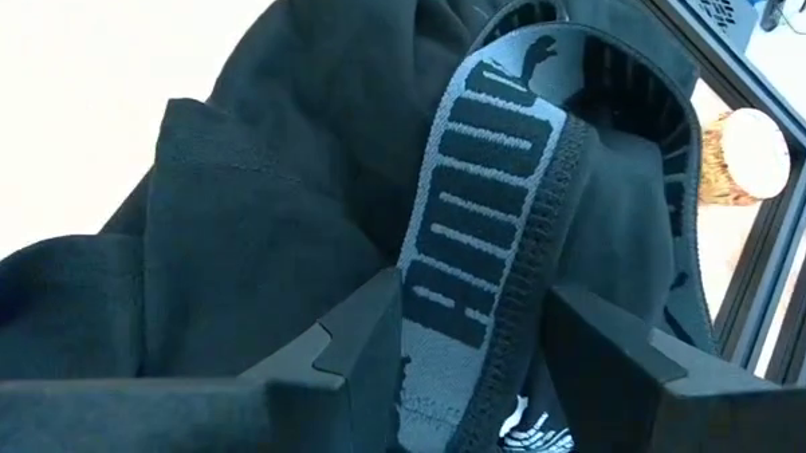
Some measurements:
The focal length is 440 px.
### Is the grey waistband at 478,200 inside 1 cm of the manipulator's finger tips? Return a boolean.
False

